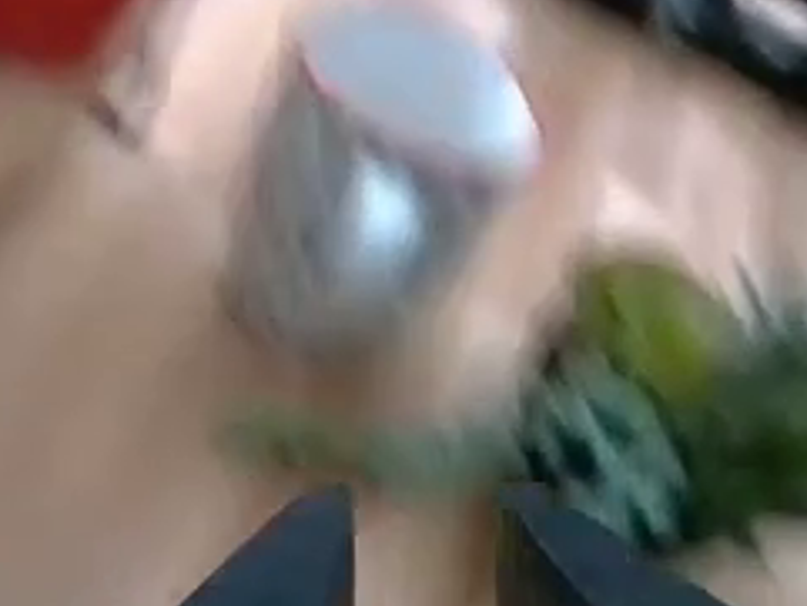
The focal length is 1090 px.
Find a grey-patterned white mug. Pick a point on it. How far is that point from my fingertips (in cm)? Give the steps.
Where the fingertips would meet: pixel (439, 534), depth ≈ 11.0 cm
Grey-patterned white mug: pixel (380, 185), depth ≈ 31.3 cm
Ahead = object depth − fingertip depth = 31.3 − 11.0 = 20.3 cm
Right of the fingertips ≈ 0.2 cm
Down from the fingertips ≈ -6.5 cm
Distance = √(ahead² + right² + down²) = √(20.3² + 0.2² + (-6.5)²) = 21.3 cm
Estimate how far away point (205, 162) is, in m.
0.441
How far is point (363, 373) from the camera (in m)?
0.397
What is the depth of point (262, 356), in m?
0.383
